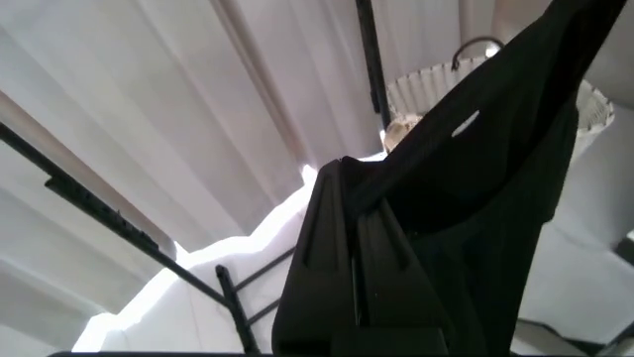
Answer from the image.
Question: Estimate the distance that separates pixel column 156, row 221 and pixel column 252, row 68. Answer in inches. Leave out the unit.
Answer: 25.5

Question: What's the spatial distance between pixel column 237, row 134 and pixel column 618, row 86? Answer in inches. Leave out the unit.
Answer: 56.5

Question: Find the real distance, not the image one, between pixel column 306, row 159 and pixel column 178, row 135. Answer in inches. Leave out the unit.
Answer: 20.0

Question: Figure out whether pixel column 306, row 159 or pixel column 237, row 134 is nearer the camera.
Answer: pixel column 237, row 134

Question: Give me the depth of pixel column 156, row 221. Answer in inches. Leave out the unit.
Answer: 46.1

Question: does pixel column 618, row 86 sit closer to the lens than pixel column 178, row 135 does
Answer: no

Question: Where along the depth axis is pixel column 252, row 68, counting from the camera? Answer in inches. Leave out the unit.
Answer: 39.6

Question: Does pixel column 367, row 84 fall at a range of less than 90 inches from the camera?
Answer: yes

